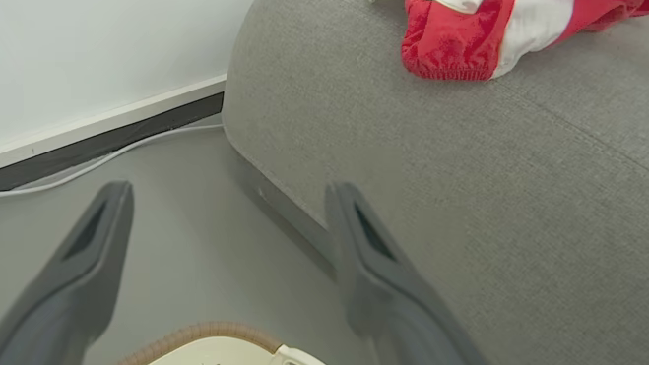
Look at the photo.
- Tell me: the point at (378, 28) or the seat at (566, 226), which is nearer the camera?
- the seat at (566, 226)
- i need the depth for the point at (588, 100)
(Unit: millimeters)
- around 352 millimeters
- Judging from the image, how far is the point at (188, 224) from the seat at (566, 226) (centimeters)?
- around 37.8 centimeters
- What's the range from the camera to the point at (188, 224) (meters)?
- around 0.557 meters
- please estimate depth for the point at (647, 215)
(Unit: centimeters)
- around 32.5 centimeters
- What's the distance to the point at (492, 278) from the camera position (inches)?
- around 15.0 inches
